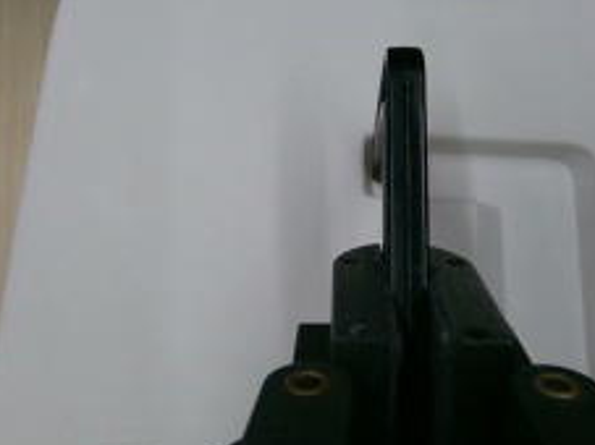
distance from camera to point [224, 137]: 143 millimeters
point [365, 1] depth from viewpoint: 157 millimeters
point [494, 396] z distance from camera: 72 millimeters
